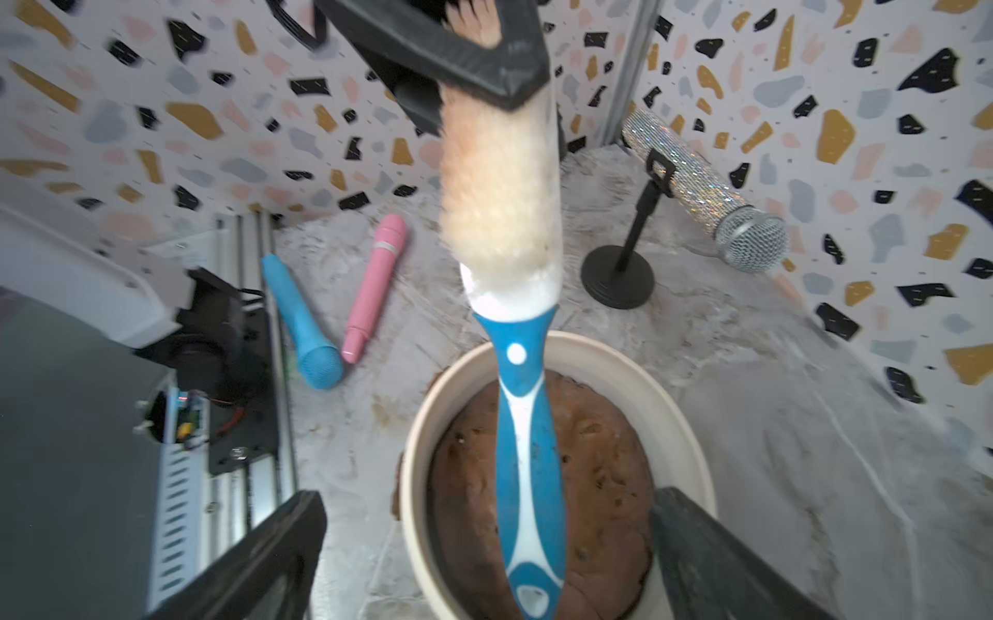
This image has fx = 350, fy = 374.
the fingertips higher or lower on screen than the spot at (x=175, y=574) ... higher
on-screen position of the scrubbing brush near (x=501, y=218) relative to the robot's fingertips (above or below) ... above
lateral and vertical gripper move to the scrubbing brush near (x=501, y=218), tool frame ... 0.3 cm to the right, 6.6 cm up
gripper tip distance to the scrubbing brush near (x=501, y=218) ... 7.4 cm
